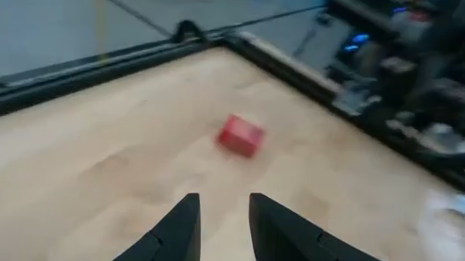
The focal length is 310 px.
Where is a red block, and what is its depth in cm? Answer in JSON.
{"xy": [241, 134], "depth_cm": 41.1}
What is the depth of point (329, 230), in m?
0.369
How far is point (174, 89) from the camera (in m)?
0.488
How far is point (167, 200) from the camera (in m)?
0.321
